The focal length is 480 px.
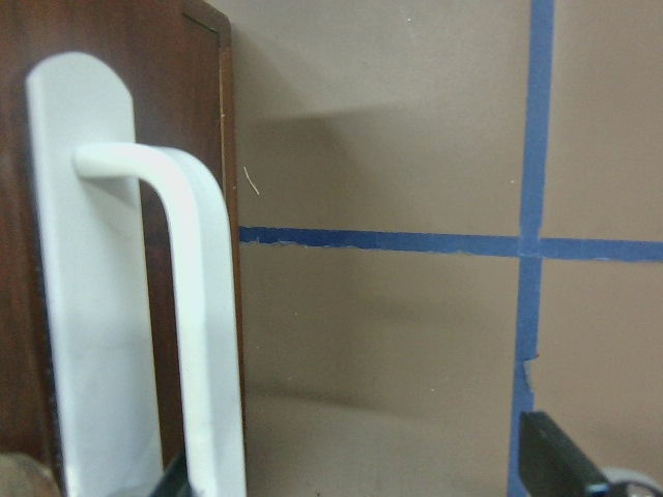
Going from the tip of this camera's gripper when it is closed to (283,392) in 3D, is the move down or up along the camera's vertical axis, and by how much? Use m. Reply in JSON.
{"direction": "down", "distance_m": 0.027}

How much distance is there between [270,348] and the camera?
284mm

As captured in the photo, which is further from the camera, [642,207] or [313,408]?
[313,408]

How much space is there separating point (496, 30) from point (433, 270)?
118 mm

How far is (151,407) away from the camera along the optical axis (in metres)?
0.153

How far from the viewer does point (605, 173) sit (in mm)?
213

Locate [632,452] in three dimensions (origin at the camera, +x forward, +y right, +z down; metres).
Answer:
(0.219, 0.136, 0.096)

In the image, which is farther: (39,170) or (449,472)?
(449,472)

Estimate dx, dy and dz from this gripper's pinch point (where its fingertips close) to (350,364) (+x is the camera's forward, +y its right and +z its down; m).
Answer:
(0.107, -0.003, 0.006)

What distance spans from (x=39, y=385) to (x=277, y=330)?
0.537 ft

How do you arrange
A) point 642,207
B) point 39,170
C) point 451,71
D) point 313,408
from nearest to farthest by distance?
1. point 39,170
2. point 642,207
3. point 451,71
4. point 313,408

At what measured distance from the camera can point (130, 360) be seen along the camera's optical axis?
14.5 centimetres

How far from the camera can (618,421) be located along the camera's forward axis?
220 millimetres

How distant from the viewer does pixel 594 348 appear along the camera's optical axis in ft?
0.724

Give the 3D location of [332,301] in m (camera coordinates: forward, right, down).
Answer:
(0.267, -0.003, 0.031)

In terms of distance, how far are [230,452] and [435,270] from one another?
15.0 centimetres

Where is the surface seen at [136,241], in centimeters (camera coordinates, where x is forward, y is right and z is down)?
(14.7, -6.2, -0.1)

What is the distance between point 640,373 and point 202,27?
267 mm

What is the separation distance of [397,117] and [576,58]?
0.084 m

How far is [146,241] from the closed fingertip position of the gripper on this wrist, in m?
0.102

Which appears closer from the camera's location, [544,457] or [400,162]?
[544,457]

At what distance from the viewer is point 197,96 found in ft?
0.779

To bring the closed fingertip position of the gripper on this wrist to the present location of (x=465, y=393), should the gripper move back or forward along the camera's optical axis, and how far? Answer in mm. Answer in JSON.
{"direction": "forward", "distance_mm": 85}

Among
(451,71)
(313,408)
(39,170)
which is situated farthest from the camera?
(313,408)

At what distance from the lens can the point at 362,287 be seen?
0.260 m

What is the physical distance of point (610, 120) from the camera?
21.0 cm

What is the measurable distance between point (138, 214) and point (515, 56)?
18.0 centimetres
